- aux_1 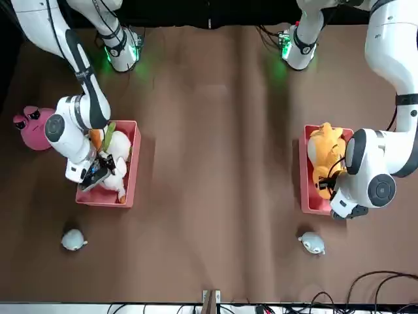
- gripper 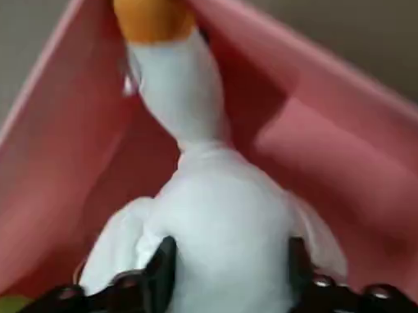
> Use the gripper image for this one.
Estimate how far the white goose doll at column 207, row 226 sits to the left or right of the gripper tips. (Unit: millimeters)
11 mm to the left
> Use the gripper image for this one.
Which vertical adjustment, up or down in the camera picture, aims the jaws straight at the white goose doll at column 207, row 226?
up
